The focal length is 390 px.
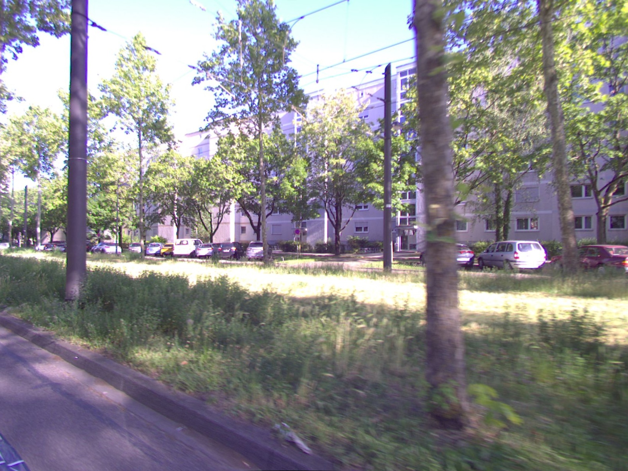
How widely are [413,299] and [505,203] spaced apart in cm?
2921

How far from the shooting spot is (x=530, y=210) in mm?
38023

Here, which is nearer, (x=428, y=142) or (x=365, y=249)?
(x=428, y=142)

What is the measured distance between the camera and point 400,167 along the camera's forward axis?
92.2 feet

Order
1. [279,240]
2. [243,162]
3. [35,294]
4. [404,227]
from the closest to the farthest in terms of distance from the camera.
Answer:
1. [35,294]
2. [243,162]
3. [404,227]
4. [279,240]

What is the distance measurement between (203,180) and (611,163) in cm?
3196

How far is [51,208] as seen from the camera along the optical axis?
6451 centimetres

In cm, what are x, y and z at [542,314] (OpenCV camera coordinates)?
(405, 137, 718)

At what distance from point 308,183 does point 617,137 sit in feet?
83.5

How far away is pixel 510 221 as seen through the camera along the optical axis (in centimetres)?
3276

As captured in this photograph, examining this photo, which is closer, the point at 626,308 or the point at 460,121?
the point at 460,121

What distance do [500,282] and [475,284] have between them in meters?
0.69

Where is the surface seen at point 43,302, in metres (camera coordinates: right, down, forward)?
(-5.51, 1.33, 7.71)

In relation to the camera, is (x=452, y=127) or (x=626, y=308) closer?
(x=452, y=127)

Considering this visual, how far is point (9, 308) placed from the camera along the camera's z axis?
733 cm

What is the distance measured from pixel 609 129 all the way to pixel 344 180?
55.6 ft

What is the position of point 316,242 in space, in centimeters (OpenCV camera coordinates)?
(24, 85, 5068)

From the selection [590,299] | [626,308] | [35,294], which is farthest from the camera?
[590,299]

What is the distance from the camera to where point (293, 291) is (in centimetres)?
1045

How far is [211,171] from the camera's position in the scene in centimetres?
4168

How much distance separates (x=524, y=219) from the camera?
3847 cm

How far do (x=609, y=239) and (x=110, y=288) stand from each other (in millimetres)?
39761

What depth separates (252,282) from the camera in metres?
12.5
